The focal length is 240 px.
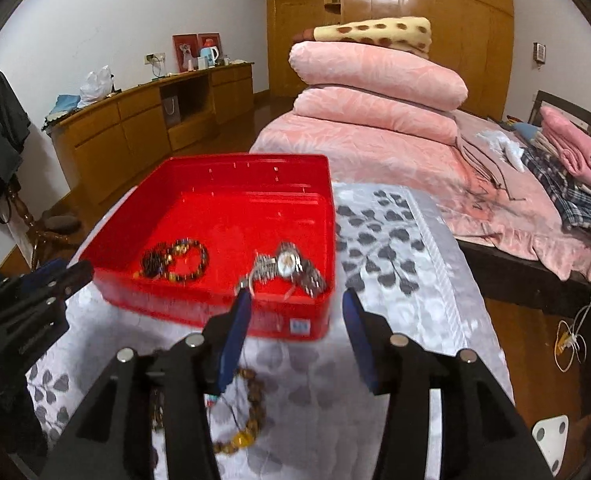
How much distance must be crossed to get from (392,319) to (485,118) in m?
3.473

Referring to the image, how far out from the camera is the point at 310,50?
0.668 meters

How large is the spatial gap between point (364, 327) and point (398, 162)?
659 mm

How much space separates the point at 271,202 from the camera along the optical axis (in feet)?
1.141

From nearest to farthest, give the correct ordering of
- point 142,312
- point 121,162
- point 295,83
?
point 142,312, point 121,162, point 295,83

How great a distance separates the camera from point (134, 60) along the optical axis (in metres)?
1.281

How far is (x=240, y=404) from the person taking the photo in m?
0.154

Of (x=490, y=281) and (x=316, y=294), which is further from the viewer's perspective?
(x=490, y=281)

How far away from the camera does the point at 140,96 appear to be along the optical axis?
1190 mm

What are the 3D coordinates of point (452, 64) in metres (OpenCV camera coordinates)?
(1.949, -2.171, 1.914)

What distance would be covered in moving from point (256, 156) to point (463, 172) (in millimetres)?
636

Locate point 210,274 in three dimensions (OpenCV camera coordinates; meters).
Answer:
(-0.092, 0.038, 0.252)

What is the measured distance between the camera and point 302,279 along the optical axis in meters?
0.231

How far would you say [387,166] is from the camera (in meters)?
0.637

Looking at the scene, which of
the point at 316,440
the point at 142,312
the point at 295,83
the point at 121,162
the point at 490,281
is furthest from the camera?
the point at 295,83

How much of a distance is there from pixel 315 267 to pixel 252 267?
0.068 m

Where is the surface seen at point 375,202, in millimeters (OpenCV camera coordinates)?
(120, -55, 347)

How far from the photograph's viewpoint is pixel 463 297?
0.218 metres

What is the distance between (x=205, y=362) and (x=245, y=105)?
9.398ft

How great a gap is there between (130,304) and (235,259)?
0.129 meters

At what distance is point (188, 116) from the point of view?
5.945ft

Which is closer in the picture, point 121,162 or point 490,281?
point 490,281

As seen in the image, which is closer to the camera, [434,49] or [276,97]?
[434,49]
